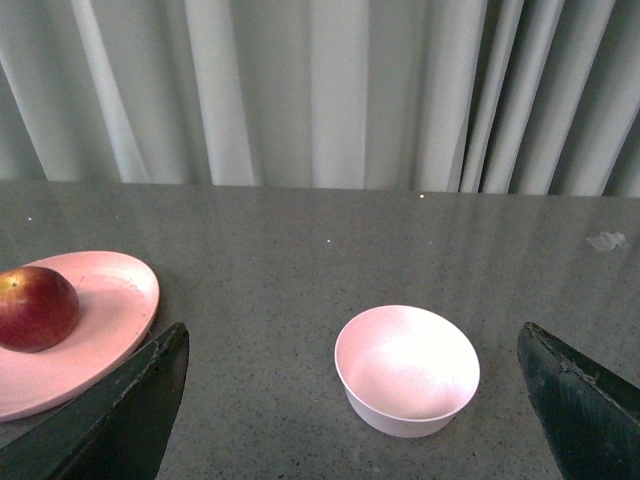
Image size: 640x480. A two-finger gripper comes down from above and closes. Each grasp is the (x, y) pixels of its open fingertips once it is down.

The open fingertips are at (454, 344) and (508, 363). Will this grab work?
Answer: No

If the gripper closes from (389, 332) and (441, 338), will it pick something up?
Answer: No

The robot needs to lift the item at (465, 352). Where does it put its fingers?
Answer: [[325, 358], [362, 367]]

